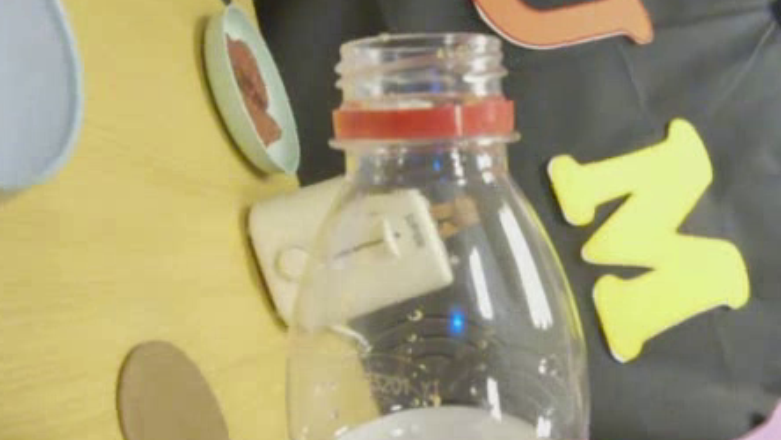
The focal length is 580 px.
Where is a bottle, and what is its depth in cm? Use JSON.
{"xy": [437, 372], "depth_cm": 9.2}
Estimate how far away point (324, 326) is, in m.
0.097
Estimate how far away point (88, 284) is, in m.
0.281
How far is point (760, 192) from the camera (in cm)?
86.5
